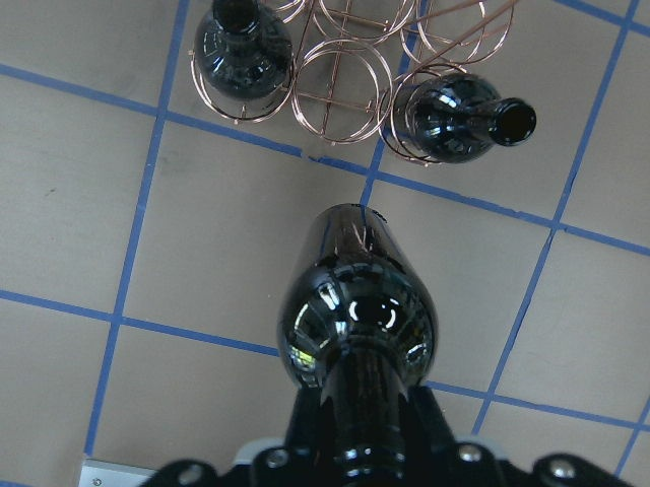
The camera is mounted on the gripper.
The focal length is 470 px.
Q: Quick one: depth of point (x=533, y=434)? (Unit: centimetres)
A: 64 centimetres
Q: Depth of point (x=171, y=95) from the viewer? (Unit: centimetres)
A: 49 centimetres
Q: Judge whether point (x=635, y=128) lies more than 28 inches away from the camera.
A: No
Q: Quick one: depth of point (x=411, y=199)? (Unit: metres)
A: 0.55 metres
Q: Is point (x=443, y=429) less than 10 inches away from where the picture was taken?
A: Yes
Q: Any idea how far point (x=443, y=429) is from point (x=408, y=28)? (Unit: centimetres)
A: 47 centimetres
